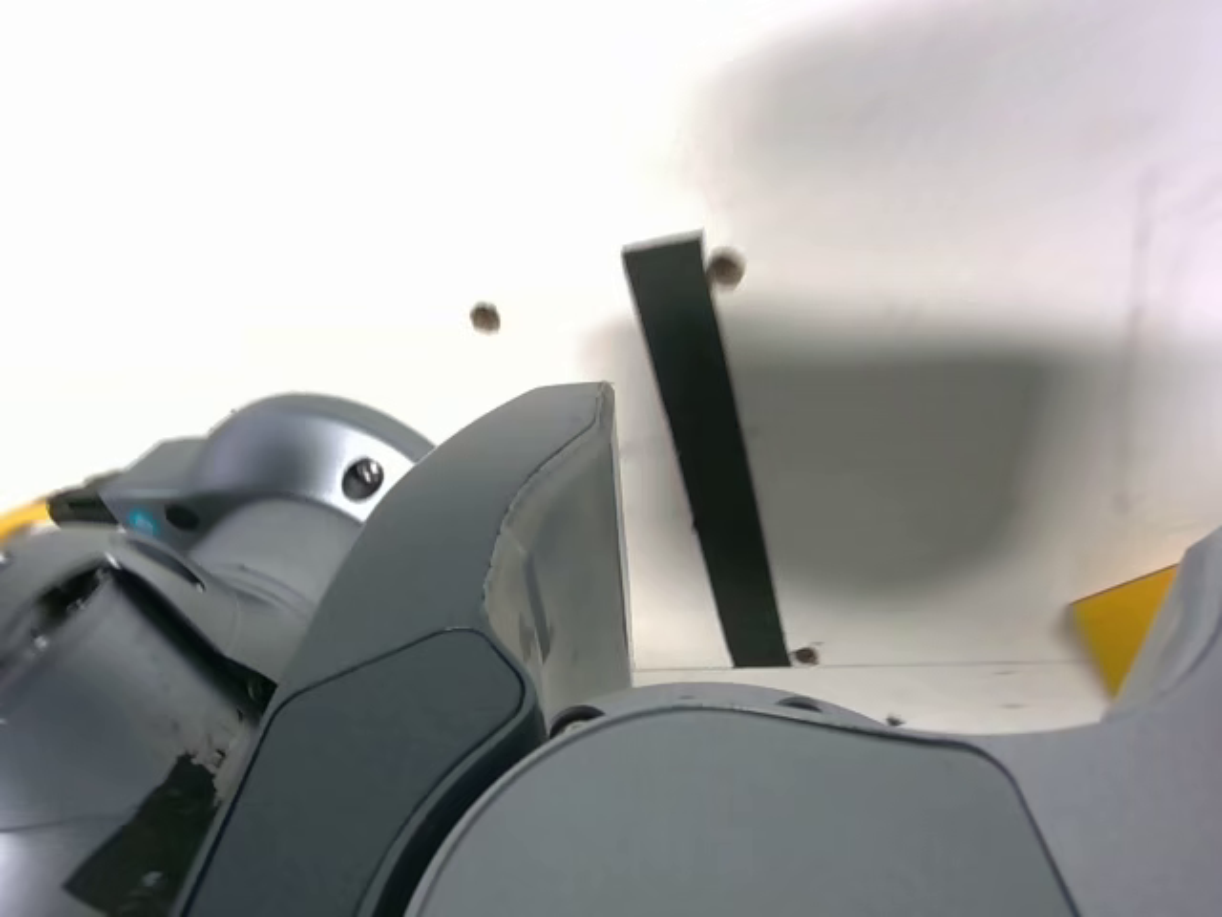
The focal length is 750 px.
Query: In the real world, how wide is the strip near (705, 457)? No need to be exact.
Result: For the strip near (705, 457), the width is 0.02 metres.
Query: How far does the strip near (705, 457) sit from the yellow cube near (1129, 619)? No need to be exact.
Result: A straight line from the yellow cube near (1129, 619) to the strip near (705, 457) would be 0.13 metres long.
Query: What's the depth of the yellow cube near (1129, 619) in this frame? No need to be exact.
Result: The camera is separated from the yellow cube near (1129, 619) by 0.21 metres.
